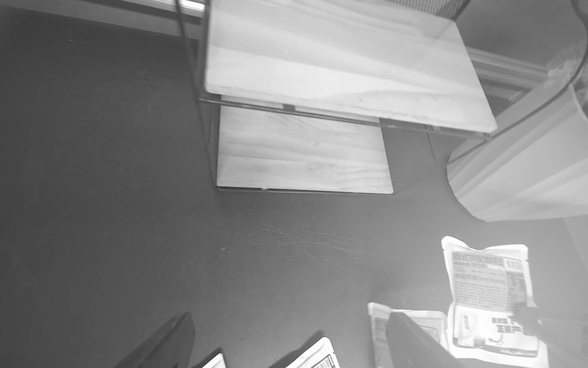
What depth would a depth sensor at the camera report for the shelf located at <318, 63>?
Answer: 172 mm
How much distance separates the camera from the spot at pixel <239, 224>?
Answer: 280 mm
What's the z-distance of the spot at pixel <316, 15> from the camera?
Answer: 189 mm
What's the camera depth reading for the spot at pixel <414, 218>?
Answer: 346 mm
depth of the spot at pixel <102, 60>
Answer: 307 mm
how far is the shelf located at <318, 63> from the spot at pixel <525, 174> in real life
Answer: 315 mm
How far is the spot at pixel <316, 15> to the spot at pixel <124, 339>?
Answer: 364 mm
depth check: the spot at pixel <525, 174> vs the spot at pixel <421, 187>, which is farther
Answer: the spot at pixel <421, 187>
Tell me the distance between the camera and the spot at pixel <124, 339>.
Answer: 221 mm
